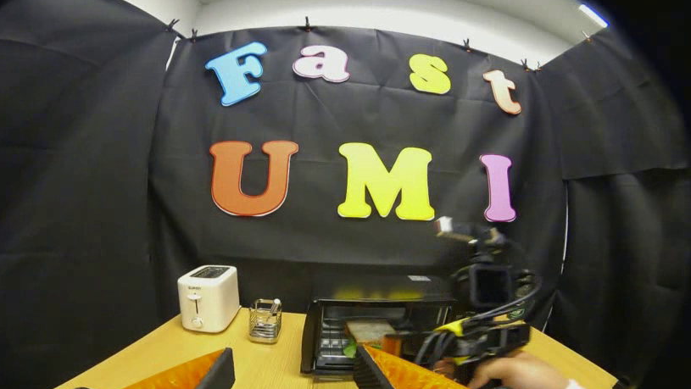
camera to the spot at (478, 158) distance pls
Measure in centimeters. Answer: The depth is 94.6 centimeters.
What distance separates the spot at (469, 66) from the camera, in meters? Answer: The camera is 1.041 meters from the spot at (469, 66).
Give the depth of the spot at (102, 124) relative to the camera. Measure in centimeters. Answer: 58.3 centimeters, roughly.
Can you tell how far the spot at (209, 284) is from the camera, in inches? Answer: Roughly 20.3 inches.
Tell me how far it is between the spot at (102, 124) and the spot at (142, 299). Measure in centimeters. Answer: 71.6 centimeters
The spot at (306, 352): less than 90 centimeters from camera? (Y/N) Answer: Y
